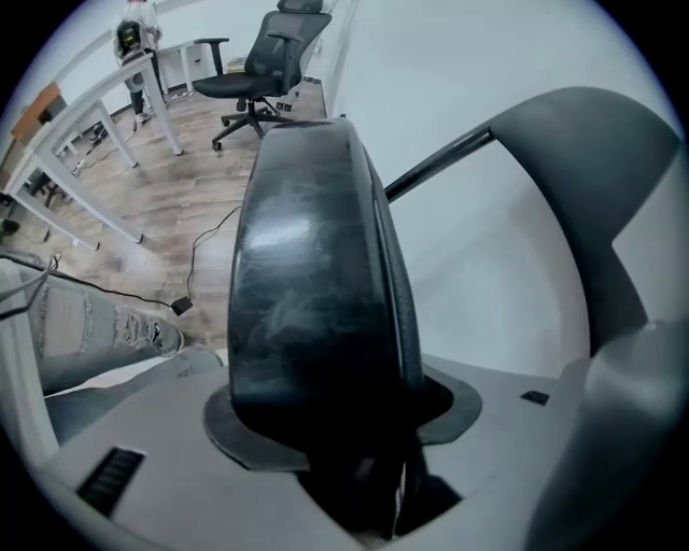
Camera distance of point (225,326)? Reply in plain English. It's 626 mm away.
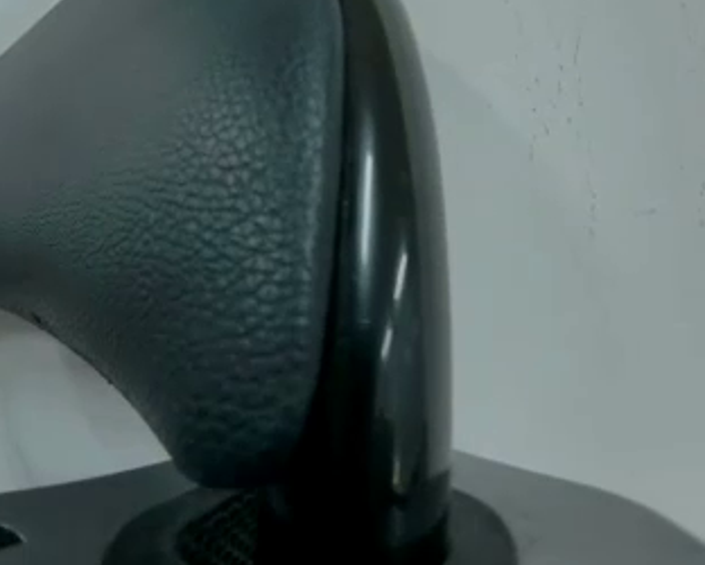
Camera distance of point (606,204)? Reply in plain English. It's 113 mm away.
